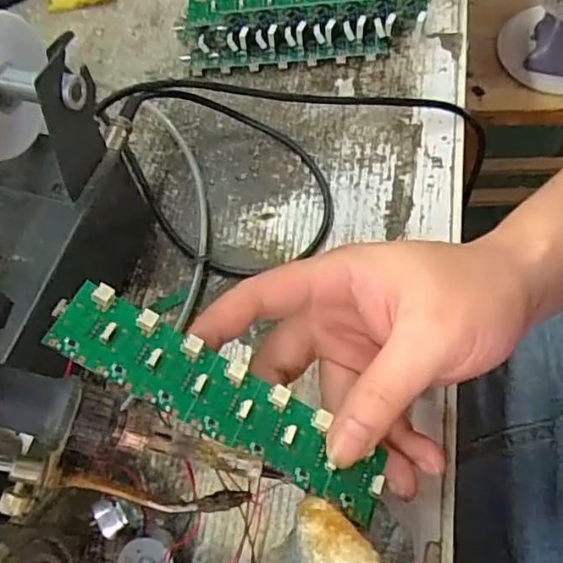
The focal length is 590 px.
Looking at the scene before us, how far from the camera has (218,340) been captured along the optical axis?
0.240m

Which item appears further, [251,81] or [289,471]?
[251,81]

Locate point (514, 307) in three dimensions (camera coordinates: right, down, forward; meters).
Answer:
(0.091, 0.010, 0.237)

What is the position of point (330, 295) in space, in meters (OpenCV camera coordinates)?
(0.020, 0.006, 0.248)

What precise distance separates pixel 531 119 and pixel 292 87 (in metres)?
0.511

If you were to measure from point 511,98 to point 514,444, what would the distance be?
52.4 centimetres

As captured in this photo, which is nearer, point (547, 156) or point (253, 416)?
point (253, 416)

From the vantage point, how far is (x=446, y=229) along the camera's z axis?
33.8 centimetres

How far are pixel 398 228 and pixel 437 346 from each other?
0.435 feet

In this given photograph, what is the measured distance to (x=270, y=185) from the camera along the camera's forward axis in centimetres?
36.2

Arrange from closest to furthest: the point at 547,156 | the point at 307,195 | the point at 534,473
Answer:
1. the point at 307,195
2. the point at 534,473
3. the point at 547,156

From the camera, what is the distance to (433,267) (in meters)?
0.242

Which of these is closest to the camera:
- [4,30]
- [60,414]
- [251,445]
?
[60,414]

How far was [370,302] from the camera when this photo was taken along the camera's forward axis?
0.801 feet

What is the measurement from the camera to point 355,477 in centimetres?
23.2

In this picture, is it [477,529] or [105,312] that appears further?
[477,529]

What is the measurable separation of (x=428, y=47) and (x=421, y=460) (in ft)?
0.919

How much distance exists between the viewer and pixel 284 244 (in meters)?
0.343

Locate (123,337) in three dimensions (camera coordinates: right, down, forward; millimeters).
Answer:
(-61, 21, 224)

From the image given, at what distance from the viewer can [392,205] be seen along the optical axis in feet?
1.144

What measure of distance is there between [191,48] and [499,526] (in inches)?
15.36

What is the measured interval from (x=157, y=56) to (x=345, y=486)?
32.5cm

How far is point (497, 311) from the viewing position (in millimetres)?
230
